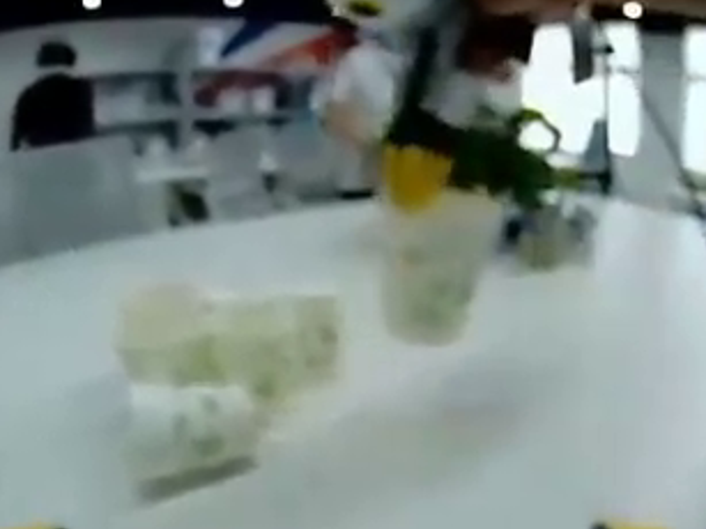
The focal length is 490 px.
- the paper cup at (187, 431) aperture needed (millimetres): 57
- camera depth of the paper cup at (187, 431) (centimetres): 30.1
